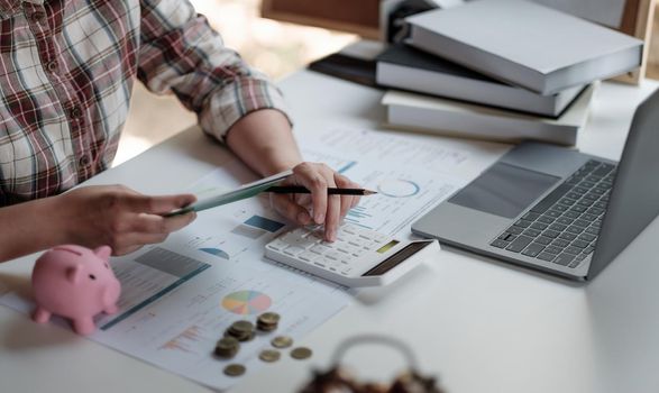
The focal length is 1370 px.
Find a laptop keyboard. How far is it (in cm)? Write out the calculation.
Pixel: (564, 219)
Edge pixels: (522, 254), (614, 173)
Span in the image = sqrt((614 - 522)^2 + (254 - 173)^2) = 123 px
True span ≈ 13.1 cm
Depth = focal length * true span / span in the image = 1370 * 13.1 / 123 = 145.9 cm
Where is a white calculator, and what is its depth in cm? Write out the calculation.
Pixel: (350, 254)
Edge pixels: (265, 249), (436, 254)
Span in the image = sqrt((436 - 265)^2 + (254 - 249)^2) = 171 px
True span ≈ 17.3 cm
Depth = focal length * true span / span in the image = 1370 * 17.3 / 171 = 138.6 cm
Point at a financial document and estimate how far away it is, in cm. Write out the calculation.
Pixel: (395, 172)
Edge pixels: (305, 158), (499, 156)
Span in the image = sqrt((499 - 305)^2 + (158 - 156)^2) = 194 px
True span ≈ 22.6 cm
Depth = focal length * true span / span in the image = 1370 * 22.6 / 194 = 159.6 cm
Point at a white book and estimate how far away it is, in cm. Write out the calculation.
Pixel: (483, 118)
Edge pixels: (386, 111), (584, 125)
Span in the image = sqrt((584 - 386)^2 + (125 - 111)^2) = 198 px
True span ≈ 24.6 cm
Depth = focal length * true span / span in the image = 1370 * 24.6 / 198 = 170.2 cm
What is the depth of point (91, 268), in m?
1.270
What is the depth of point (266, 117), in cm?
164.8
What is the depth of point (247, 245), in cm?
142.5
